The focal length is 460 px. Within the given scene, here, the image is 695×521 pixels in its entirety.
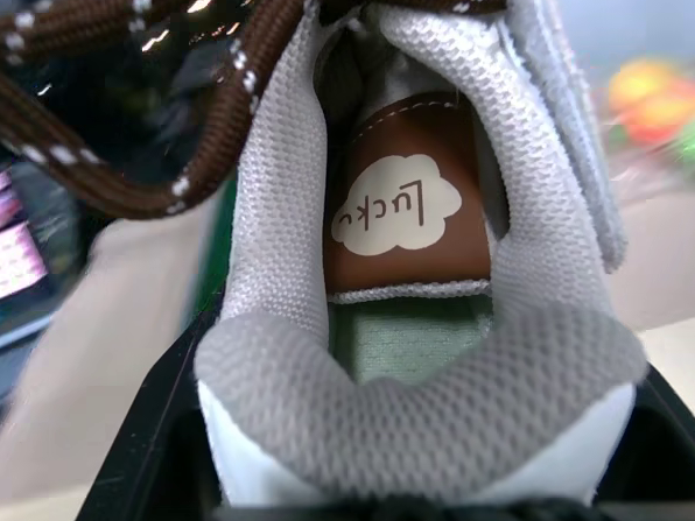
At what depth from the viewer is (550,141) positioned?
0.062 metres

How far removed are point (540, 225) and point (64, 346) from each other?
505 millimetres

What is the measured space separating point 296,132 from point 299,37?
0.51 inches

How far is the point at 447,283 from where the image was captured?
0.080 metres

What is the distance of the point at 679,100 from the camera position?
0.426 metres

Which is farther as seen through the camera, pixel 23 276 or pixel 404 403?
pixel 23 276

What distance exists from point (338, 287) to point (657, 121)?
465mm

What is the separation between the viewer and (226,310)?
65mm

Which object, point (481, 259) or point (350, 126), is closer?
point (481, 259)

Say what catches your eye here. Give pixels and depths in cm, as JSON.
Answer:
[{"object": "shoe", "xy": [406, 279], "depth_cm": 8.2}]

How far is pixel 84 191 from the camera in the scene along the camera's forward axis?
0.072 metres

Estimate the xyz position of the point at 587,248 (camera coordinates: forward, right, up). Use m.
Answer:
(0.062, 0.032, 0.002)

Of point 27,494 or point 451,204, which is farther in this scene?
point 27,494

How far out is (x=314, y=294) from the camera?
0.221 ft

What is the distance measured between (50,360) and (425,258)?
1.565ft

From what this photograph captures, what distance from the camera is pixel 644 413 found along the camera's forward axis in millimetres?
66

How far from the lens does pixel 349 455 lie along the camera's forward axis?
0.185ft

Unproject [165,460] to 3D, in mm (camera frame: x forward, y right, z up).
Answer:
(61, -24, -27)
